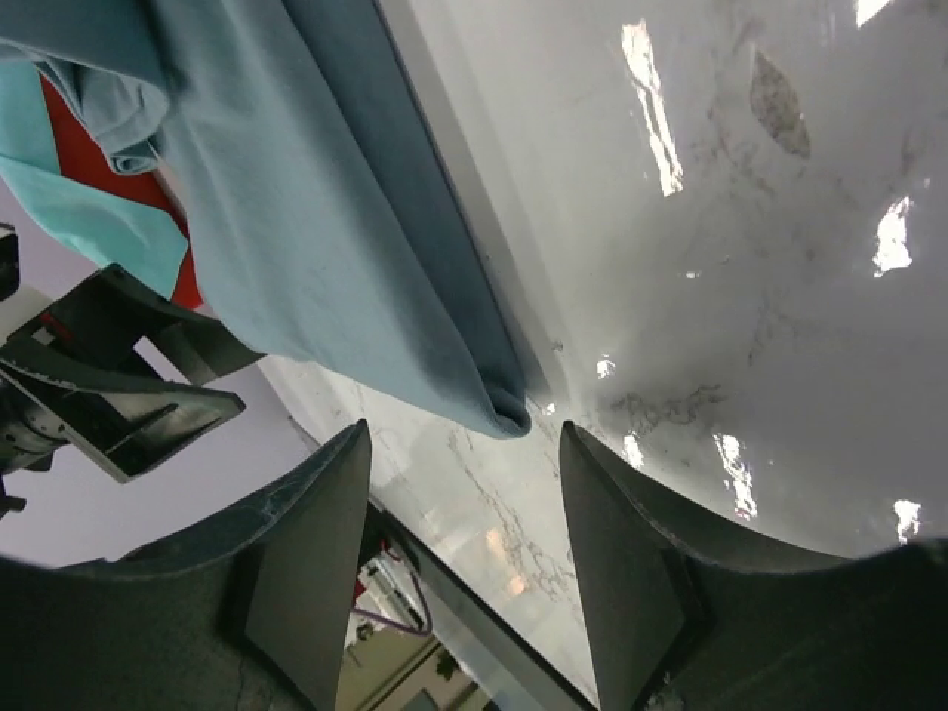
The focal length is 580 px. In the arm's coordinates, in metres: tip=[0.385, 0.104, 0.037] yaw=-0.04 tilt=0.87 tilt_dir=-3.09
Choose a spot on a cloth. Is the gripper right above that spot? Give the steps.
Cloth: at (252, 148)
Going straight down, the gripper lands at: (492, 415)
Error right in the picture ≈ -0.097 m
Error up in the picture ≈ 0.034 m
Picture right, in the arm's axes = (cos(yaw), sin(yaw)) = (cos(-0.04), sin(-0.04)) = (0.999, -0.040)
Picture up, in the arm's axes = (-sin(yaw), cos(yaw)) = (0.040, 0.999)
Move = error right × picture right + error up × picture up = -0.097 × (0.999, -0.040) + 0.034 × (0.040, 0.999) = (-0.096, 0.038) m
Goal = tip + move = (0.385, 0.104) + (-0.096, 0.038) = (0.289, 0.142) m
Distance to move = √((-0.096)² + 0.038²) = 0.103 m
Lined up (within 0.02 m)? 0.103 ≥ 0.02, so no
